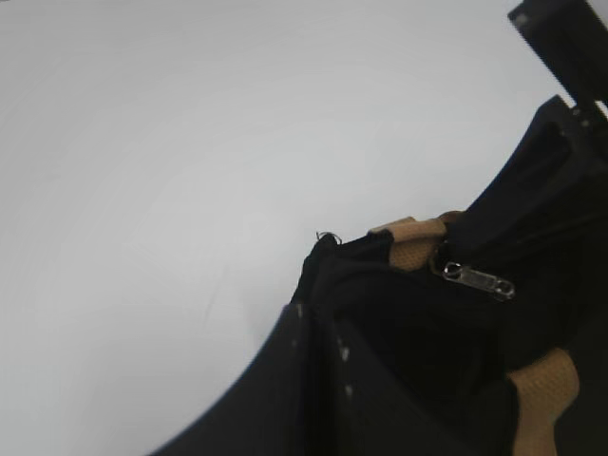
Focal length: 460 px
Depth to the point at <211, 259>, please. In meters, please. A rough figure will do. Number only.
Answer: 0.34
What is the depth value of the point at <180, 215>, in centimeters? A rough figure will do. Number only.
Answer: 36
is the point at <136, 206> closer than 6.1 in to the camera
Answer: no
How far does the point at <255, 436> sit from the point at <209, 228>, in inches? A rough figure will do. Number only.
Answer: 12
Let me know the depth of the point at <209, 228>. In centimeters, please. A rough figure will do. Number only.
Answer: 35
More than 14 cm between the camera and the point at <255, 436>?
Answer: no
